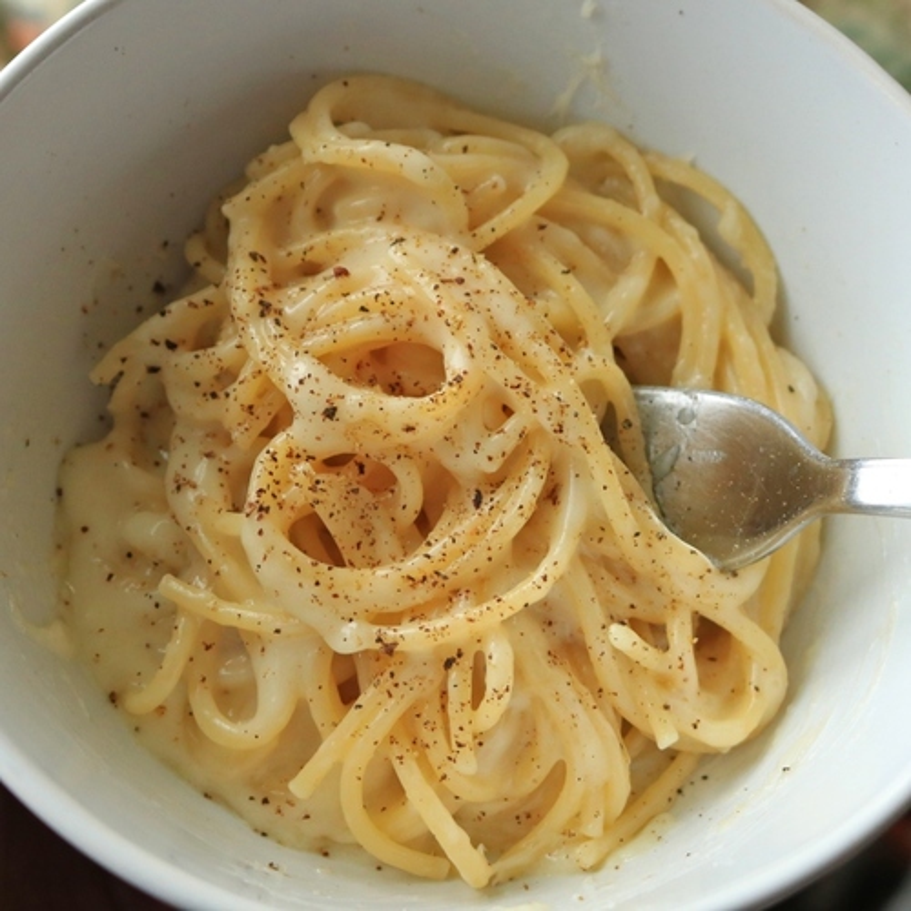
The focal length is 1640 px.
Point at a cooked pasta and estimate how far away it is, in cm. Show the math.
Location: (432, 492)
Opposite edges: (388, 864), (481, 115)
Span in the image = sqrt((481 - 388)^2 + (864 - 115)^2) = 755 px
Real span ≈ 10.5 cm
Depth = focal length * real span / span in the image = 1640 * 10.5 / 755 = 22.8 cm
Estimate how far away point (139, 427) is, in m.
0.242
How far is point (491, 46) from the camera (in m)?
0.237
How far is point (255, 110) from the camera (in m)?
0.241
